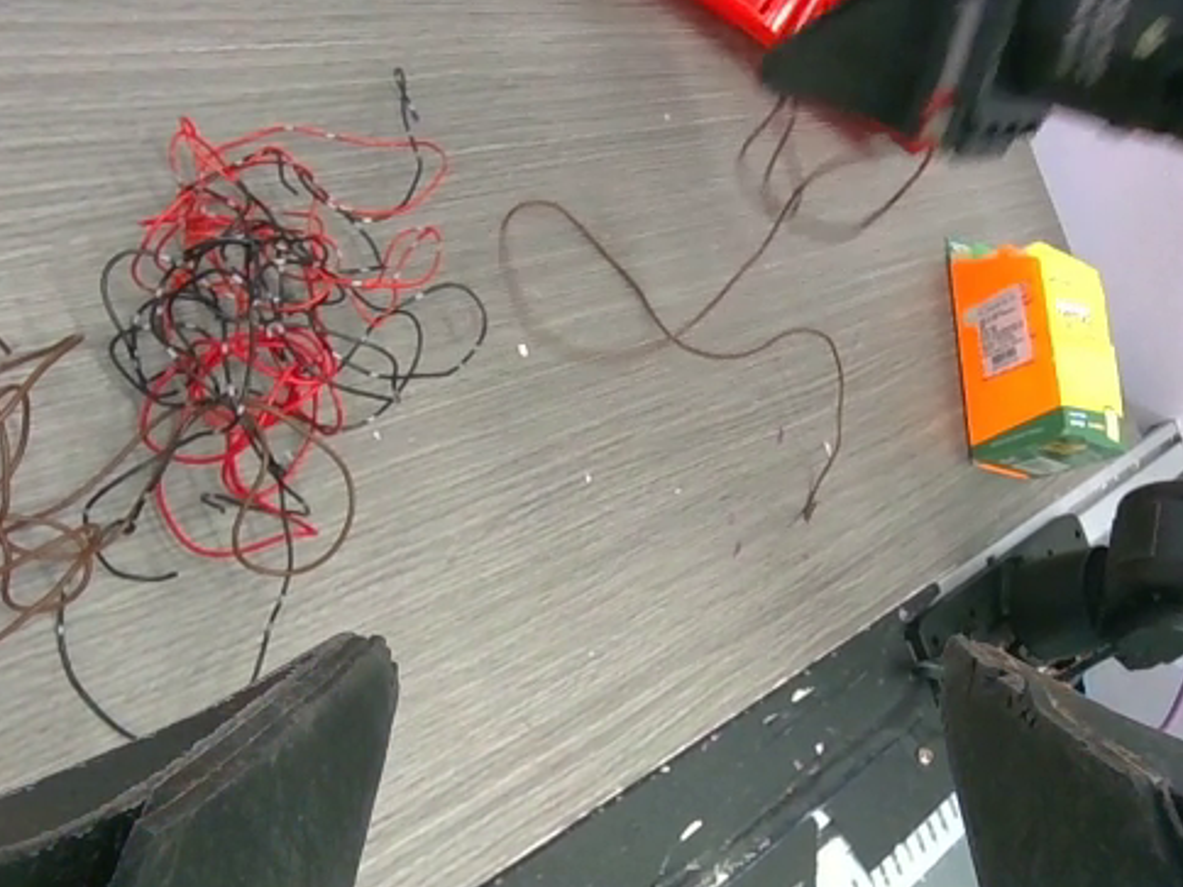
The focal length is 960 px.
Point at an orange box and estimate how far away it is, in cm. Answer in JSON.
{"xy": [1035, 348], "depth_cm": 57.2}
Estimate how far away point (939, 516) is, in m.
0.574
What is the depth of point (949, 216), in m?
0.646
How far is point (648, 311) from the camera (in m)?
0.465
